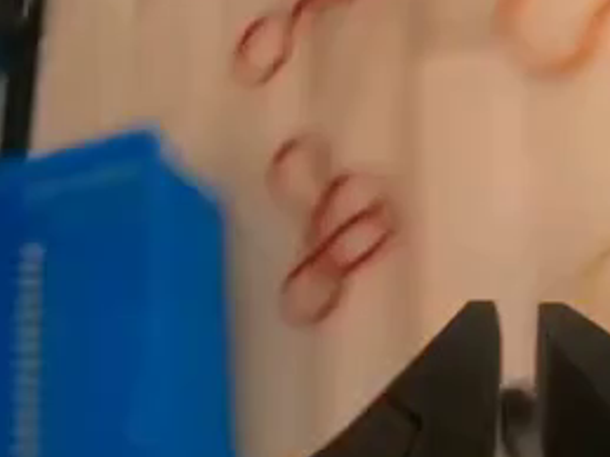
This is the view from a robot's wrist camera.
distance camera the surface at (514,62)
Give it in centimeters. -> The surface at (514,62) sits about 28.3 cm away.
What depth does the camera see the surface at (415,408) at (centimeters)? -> That's 7.1 cm.
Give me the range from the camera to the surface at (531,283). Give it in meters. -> Roughly 0.265 m.
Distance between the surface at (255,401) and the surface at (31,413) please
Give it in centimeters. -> It comes to 11.1 cm.
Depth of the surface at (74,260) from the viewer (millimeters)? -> That's 367 mm.
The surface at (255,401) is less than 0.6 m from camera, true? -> Yes
